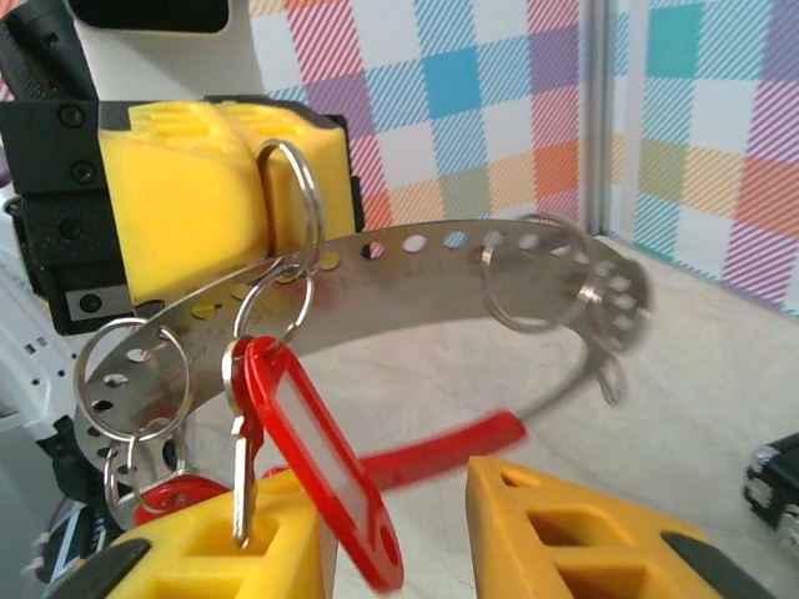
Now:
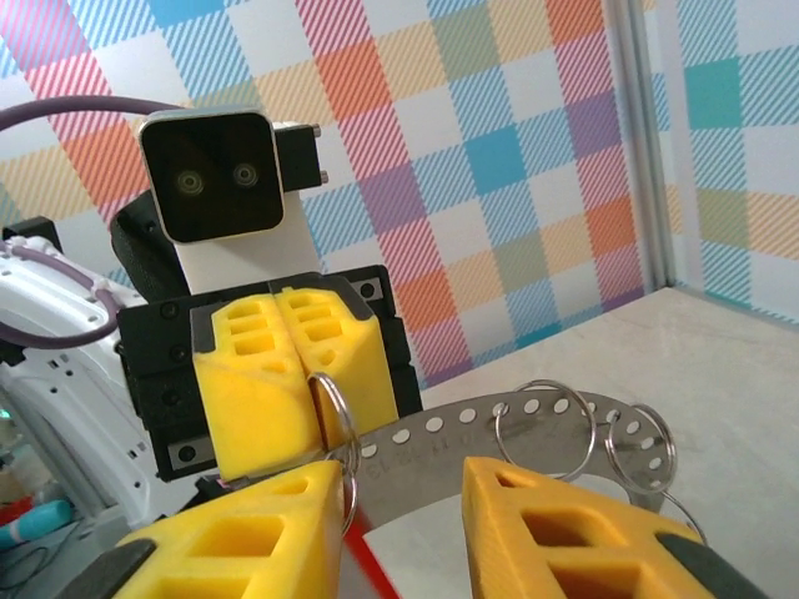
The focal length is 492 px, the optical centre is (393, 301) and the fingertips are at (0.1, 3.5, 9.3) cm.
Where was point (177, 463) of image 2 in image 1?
[78, 314]
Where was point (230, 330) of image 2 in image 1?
[151, 119]
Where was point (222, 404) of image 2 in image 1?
[138, 195]
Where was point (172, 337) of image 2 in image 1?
[75, 150]
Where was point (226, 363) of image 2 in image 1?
[144, 140]
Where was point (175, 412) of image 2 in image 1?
[76, 248]
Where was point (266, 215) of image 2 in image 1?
[208, 12]
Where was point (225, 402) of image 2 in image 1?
[142, 191]
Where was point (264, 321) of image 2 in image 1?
[197, 117]
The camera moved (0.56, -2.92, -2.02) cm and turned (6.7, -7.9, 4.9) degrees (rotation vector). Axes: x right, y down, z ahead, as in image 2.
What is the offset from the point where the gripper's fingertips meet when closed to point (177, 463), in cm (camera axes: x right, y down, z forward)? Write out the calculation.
Match in image 1: (78, 314)
Lens distortion: small
Without the rotation = (78, 314) rotated by (-6.7, 7.9, -4.9) degrees = (168, 392)
Shift in y = 392 − 463 = -71 px
Pixels from centre = 392 − 301 = 91 px
Depth = (focal length × move down − pixels from centre × move ahead) ÷ shift = (492 × (-2.92) − 91 × (-2.02)) ÷ (-71) = (-1436.64 − (-183.82)) ÷ (-71) = -1252.82 ÷ (-71) = 17.6 cm
Right of the camera = (x − centre x) × depth ÷ focal length = (177 − 393) × 17.6 ÷ 492 = -7.7 cm
Down from the camera = (y − centre y) × depth ÷ focal length = (463 − 301) × 17.6 ÷ 492 = 5.8 cm
From the fingertips = (right, down, depth) − fingertips = (-7.7, 5.8, 17.6) − (0.1, 3.5, 9.3) = (-7.8, 2.3, 8.3) cm
If I closed now, would that point be between the fingertips? no
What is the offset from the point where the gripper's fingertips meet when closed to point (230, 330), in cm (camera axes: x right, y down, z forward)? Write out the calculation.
Match in image 1: (151, 119)
Lens distortion: small
Without the rotation = (151, 119) rotated by (-6.7, 7.9, -4.9) degrees = (226, 207)
Shift in y = 207 − 330 = -123 px
Pixels from centre = 207 − 301 = -94 px
Depth = (focal length × move down − pixels from centre × move ahead) ÷ shift = (492 × (-2.92) − (-94) × (-2.02)) ÷ (-123) = (-1436.64 − 189.88) ÷ (-123) = -1626.52 ÷ (-123) = 13.2 cm
Right of the camera = (x − centre x) × depth ÷ focal length = (230 − 393) × 13.2 ÷ 492 = -4.4 cm
Down from the camera = (y − centre y) × depth ÷ focal length = (330 − 301) × 13.2 ÷ 492 = 0.8 cm
From the fingertips = (right, down, depth) − fingertips = (-4.4, 0.8, 13.2) − (0.1, 3.5, 9.3) = (-4.5, -2.7, 3.9) cm
If I closed now, would that point be between the fingertips? no
